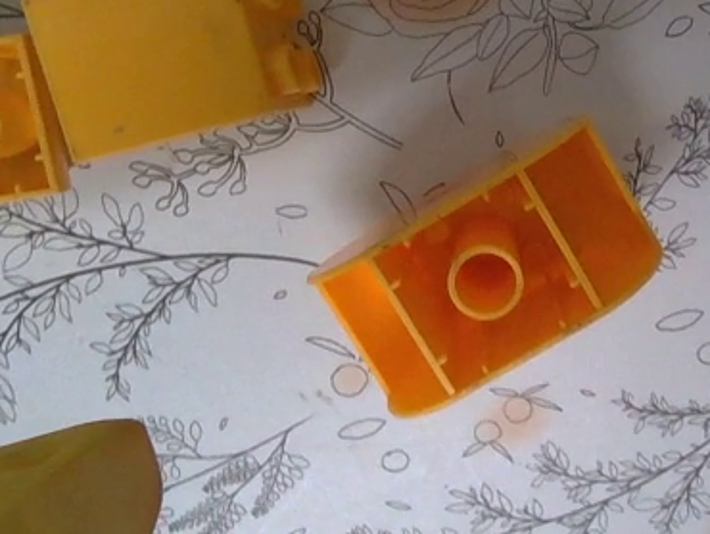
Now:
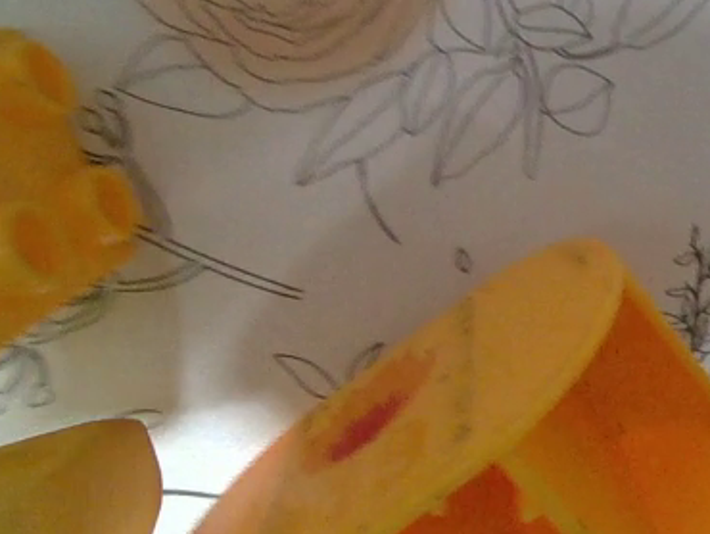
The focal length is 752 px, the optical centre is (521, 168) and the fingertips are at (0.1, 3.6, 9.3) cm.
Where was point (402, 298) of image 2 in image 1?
[460, 157]
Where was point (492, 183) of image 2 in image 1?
[522, 94]
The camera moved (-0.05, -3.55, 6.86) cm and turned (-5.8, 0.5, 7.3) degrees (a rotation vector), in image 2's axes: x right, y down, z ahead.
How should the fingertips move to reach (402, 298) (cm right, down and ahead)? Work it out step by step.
Match in image 1: (460, 157)
Lens distortion: small
With the camera's turn undone = (460, 157) rotated by (5.8, -0.5, -7.3) degrees = (447, 89)
Shift in y = 89 − 298 = -209 px
Pixels from centre = 89 − 168 = -79 px
Depth = (focal length × move down − pixels from centre × move ahead) ÷ shift = (752 × (-3.55) − (-79) × 6.86) ÷ (-209) = (-2669.6 − (-541.94)) ÷ (-209) = -2127.66 ÷ (-209) = 10.2 cm
Right of the camera = (x − centre x) × depth ÷ focal length = (402 − 521) × 10.2 ÷ 752 = -1.6 cm
Down from the camera = (y − centre y) × depth ÷ focal length = (298 − 168) × 10.2 ÷ 752 = 1.8 cm
Offset = (right, down, depth) − fingertips = (-1.6, 1.8, 10.2) − (0.1, 3.6, 9.3) = (-1.7, -1.8, 0.9) cm
Between the fingers? no
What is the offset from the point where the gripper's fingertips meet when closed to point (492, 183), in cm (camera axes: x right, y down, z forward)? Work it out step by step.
Match in image 1: (522, 94)
Lens distortion: small
With the camera's turn undone = (522, 94) rotated by (5.8, -0.5, -7.3) degrees = (501, 17)
Shift in y = 17 − 183 = -166 px
Pixels from centre = 17 − 168 = -151 px
Depth = (focal length × move down − pixels from centre × move ahead) ÷ shift = (752 × (-3.55) − (-151) × 6.86) ÷ (-166) = (-2669.6 − (-1035.86)) ÷ (-166) = -1633.74 ÷ (-166) = 9.8 cm
Right of the camera = (x − centre x) × depth ÷ focal length = (492 − 521) × 9.8 ÷ 752 = -0.4 cm
Down from the camera = (y − centre y) × depth ÷ focal length = (183 − 168) × 9.8 ÷ 752 = 0.2 cm
Offset = (right, down, depth) − fingertips = (-0.4, 0.2, 9.8) − (0.1, 3.6, 9.3) = (-0.5, -3.4, 0.5) cm
Between the fingers? no
